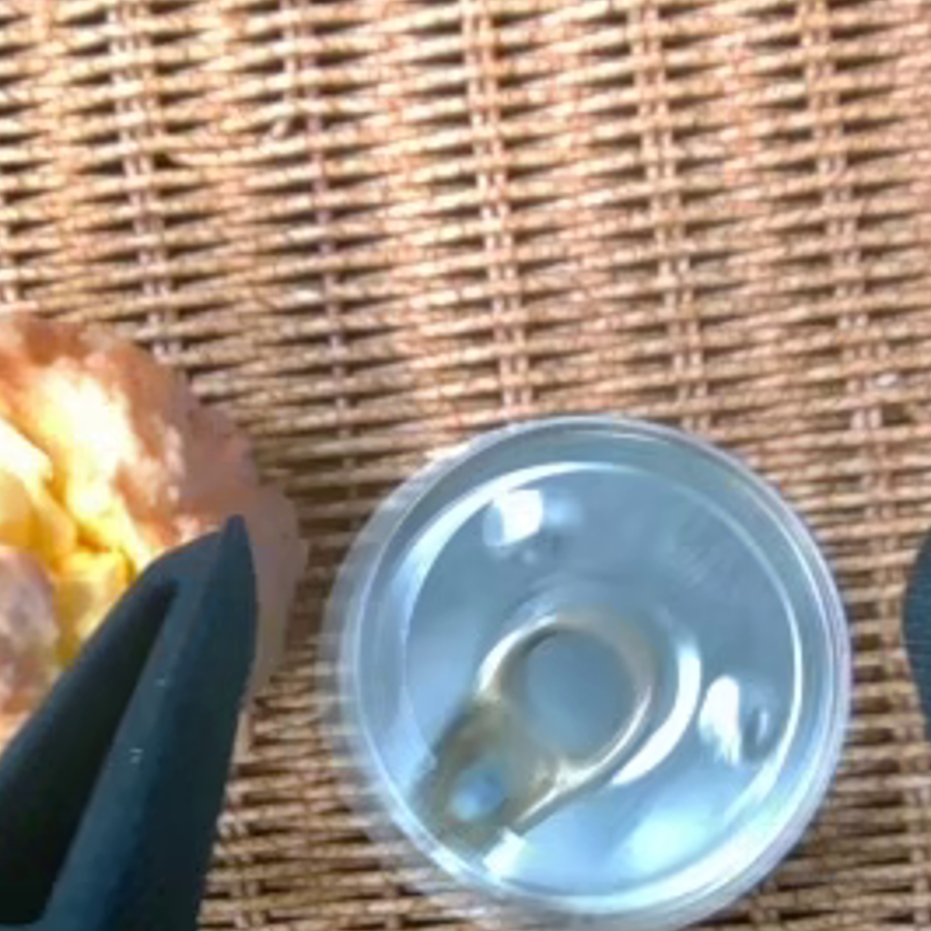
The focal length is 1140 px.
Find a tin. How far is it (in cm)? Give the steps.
Pixel: (589, 631)
Edge pixels: (330, 679), (848, 679)
Size in the image = 848 - 330 = 518 px
Physical size ~ 6.9 cm
Distance = focal length * physical size / size in the image = 1140 * 6.9 / 518 = 15.2 cm
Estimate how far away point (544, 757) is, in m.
0.153
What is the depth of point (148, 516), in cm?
13.9
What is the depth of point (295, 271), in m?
0.195
